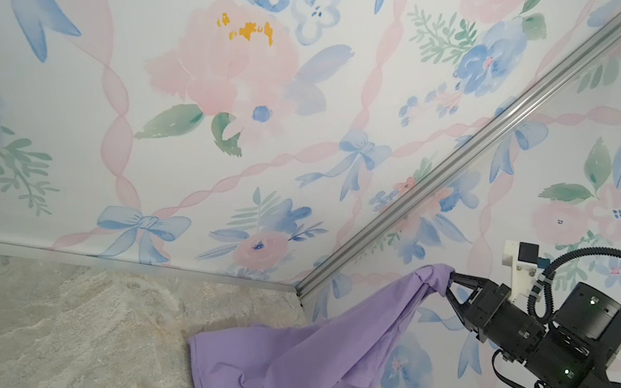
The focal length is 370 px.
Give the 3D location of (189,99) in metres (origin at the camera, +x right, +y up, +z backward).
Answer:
(-0.157, 0.113, -0.483)

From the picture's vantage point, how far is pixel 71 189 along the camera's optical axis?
1.648ft

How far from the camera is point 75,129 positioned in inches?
17.59

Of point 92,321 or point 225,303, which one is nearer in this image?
point 92,321

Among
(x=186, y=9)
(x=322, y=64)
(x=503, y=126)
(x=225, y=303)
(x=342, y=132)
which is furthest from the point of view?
(x=503, y=126)

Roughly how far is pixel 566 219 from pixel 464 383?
0.371m

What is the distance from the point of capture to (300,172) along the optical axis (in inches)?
26.69

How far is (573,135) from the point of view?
28.78 inches

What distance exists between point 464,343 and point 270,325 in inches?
16.38

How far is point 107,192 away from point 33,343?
19.3 centimetres

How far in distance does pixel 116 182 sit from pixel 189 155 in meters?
0.105

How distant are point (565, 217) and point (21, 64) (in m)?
0.872

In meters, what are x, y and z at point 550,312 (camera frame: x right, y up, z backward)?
(0.316, -0.146, -0.466)

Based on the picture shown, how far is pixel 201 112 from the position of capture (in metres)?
0.503

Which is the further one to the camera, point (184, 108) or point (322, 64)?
point (322, 64)

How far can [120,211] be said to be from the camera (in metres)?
0.564

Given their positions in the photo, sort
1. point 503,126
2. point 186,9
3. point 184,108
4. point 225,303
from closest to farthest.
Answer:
point 186,9
point 184,108
point 225,303
point 503,126

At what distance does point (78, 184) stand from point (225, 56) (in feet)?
0.837

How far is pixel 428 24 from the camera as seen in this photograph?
55.7 centimetres

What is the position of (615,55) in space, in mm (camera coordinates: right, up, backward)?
(614, 259, -721)

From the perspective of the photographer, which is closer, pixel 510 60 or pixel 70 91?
pixel 70 91

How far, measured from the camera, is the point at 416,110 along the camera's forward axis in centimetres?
68.8

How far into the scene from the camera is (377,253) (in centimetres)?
92.4
